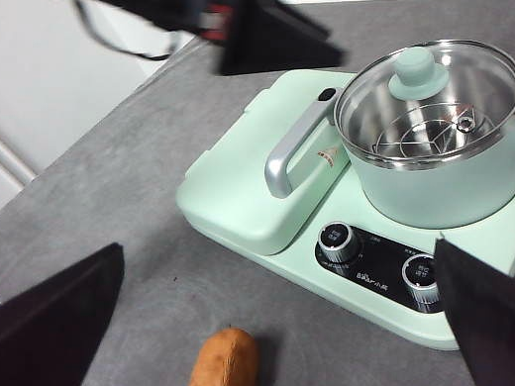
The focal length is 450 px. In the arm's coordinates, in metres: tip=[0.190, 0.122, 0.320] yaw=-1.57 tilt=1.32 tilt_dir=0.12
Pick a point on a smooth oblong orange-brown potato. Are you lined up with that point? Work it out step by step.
Smooth oblong orange-brown potato: pixel (227, 362)
Spot straight below the gripper: below the picture
Gap right in the picture ≈ -0.154 m
Gap up in the picture ≈ 0.116 m
Picture right, in the arm's axes = (cos(yaw), sin(yaw)) = (cos(-1.57), sin(-1.57)) = (0.001, -1.000)
Picture up, in the arm's axes = (-sin(yaw), cos(yaw)) = (1.000, 0.001)
Move = gap right × picture right + gap up × picture up = -0.154 × (0.001, -1.000) + 0.116 × (1.000, 0.001) = (0.116, 0.154) m
New position = tip + move = (0.190, 0.122) + (0.116, 0.154) = (0.306, 0.276) m
Distance to move = √(0.116² + 0.154²) = 0.193 m
Lined up (within 0.02 m)? 0.193 ≥ 0.02, so no
